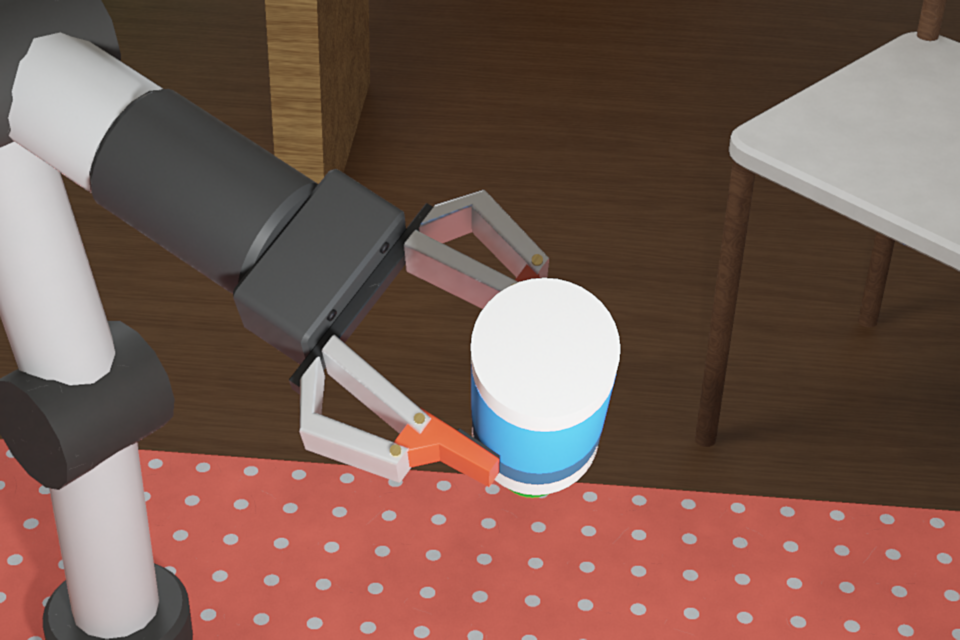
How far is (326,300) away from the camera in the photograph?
0.609 metres

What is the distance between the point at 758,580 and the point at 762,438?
1.103m

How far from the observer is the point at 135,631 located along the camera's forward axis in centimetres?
95.8

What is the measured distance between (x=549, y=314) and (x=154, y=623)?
502mm

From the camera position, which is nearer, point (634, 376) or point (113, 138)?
point (113, 138)

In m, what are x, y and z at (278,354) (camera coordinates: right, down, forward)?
(-0.282, 0.048, 2.257)

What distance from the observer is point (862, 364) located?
2270mm

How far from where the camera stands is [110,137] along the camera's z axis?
625 mm

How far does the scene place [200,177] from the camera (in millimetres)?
618

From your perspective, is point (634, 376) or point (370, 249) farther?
point (634, 376)

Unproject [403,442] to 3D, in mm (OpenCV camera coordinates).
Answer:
(-28, 45, 597)

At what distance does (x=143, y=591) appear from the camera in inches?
37.30

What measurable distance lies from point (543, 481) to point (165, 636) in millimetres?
423

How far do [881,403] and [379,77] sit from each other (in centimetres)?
115.8

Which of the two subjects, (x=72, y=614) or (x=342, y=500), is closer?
(x=72, y=614)

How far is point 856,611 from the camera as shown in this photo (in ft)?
3.385

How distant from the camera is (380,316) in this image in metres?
2.333

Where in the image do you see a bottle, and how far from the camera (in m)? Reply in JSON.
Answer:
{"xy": [542, 382], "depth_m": 0.542}
